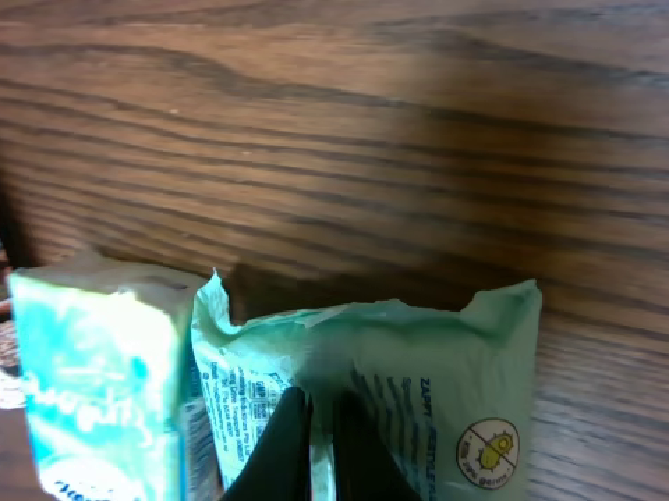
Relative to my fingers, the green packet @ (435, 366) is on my right.
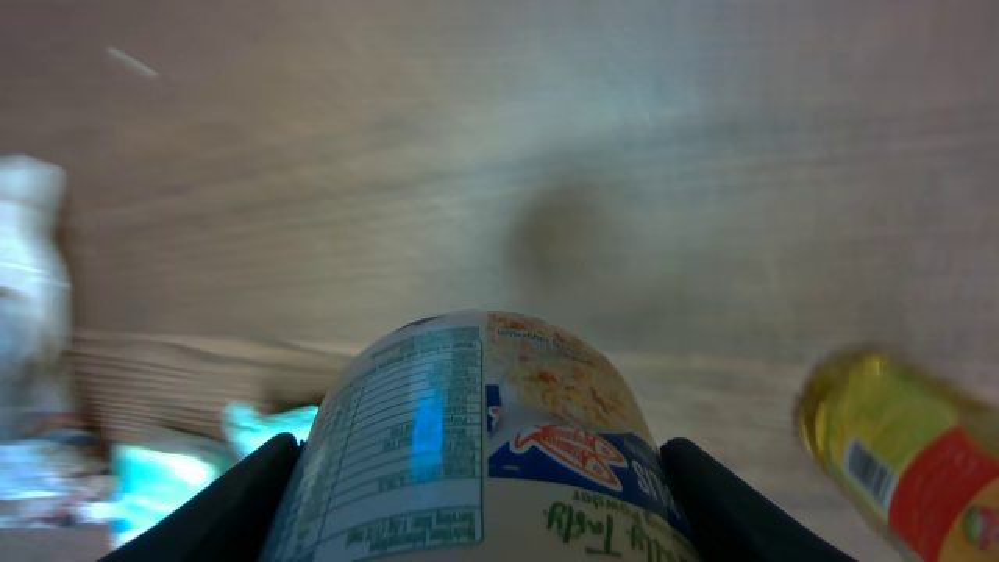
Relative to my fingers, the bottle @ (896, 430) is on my right.
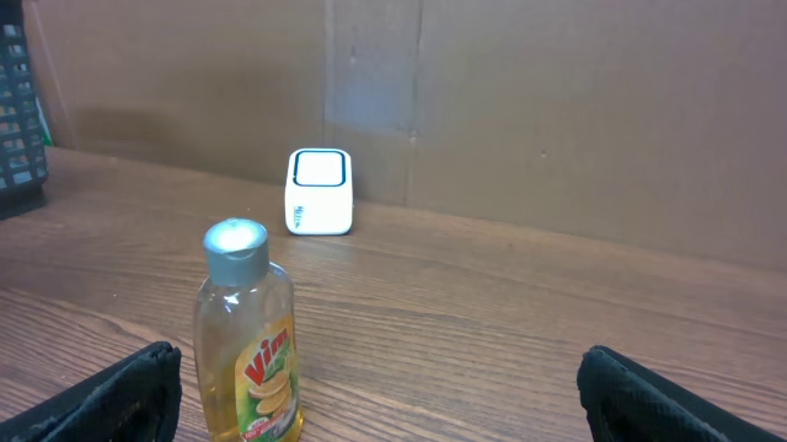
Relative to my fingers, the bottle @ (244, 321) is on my left.
